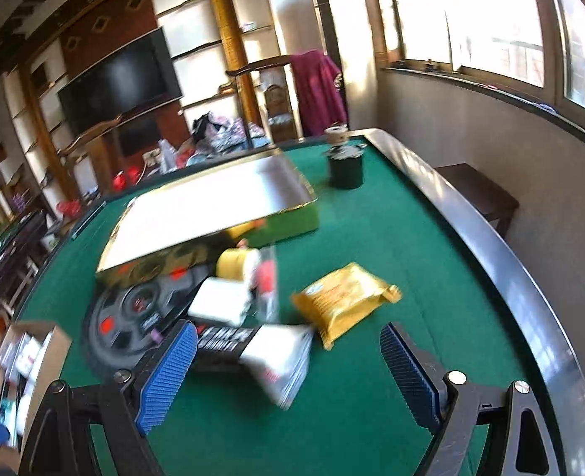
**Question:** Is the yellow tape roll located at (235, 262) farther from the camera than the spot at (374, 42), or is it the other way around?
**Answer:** the spot at (374, 42)

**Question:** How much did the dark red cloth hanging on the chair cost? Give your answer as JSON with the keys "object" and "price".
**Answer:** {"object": "dark red cloth", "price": "can't tell from the photo"}

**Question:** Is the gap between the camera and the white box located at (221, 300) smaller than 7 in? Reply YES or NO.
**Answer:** NO

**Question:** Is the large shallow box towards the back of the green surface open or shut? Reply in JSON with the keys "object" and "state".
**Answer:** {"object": "large shallow box", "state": "open"}

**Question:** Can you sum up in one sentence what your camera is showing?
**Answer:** A green tabletop in a room with windows holds a shallow open box, a yellow packet, a dark jar and several other small items, with two gripper fingers at the bottom of the view.

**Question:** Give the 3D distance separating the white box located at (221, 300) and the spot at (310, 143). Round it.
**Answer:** 18 in

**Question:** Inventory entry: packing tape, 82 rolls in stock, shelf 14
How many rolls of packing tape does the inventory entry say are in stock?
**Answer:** 82 rolls

